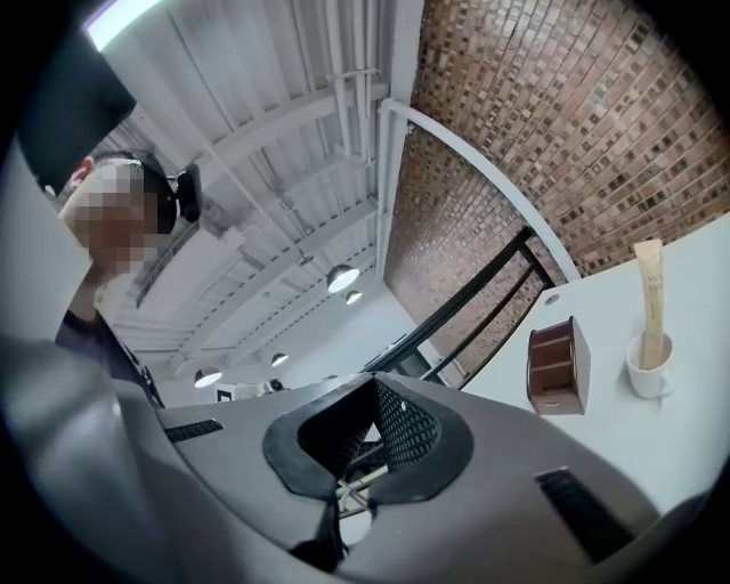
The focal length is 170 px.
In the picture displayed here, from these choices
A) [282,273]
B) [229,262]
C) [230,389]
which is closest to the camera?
[230,389]

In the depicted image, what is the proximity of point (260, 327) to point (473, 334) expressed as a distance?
488.5cm

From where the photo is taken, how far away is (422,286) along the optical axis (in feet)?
11.391

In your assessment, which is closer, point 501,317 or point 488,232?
point 488,232

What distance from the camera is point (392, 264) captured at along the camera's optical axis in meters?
4.145

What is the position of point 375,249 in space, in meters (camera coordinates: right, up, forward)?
(0.106, 1.104, 4.554)

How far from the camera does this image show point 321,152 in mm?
1610

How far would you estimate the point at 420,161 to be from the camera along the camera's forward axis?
1.466 meters

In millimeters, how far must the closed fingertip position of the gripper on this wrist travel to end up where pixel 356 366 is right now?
5024

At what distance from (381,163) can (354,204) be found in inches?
43.86

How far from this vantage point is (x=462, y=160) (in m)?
1.100

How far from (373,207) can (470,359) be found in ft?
12.346

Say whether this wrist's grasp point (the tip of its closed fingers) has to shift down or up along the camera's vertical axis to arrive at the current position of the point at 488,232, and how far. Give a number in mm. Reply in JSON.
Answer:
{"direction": "up", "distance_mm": 580}

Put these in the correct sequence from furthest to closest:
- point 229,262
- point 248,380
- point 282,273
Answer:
1. point 248,380
2. point 282,273
3. point 229,262

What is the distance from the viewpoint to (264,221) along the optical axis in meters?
1.596

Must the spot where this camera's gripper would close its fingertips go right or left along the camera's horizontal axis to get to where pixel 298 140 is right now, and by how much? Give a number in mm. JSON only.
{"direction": "left", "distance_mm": 742}

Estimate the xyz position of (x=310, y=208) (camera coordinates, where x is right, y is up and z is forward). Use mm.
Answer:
(-880, 1183, 2264)

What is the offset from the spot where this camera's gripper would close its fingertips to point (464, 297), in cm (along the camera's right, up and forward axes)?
(51.9, 1.4, 77.6)

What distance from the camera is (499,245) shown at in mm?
1327

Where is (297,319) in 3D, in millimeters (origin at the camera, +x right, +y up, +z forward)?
(-2234, -892, 4856)

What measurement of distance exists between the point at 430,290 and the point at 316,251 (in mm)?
2204

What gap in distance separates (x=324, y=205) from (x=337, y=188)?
322 mm

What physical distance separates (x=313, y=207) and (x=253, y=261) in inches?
48.86

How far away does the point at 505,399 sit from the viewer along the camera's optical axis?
12.83 inches

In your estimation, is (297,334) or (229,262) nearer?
(229,262)

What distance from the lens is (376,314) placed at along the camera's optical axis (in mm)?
4998

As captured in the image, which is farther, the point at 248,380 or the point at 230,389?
the point at 248,380
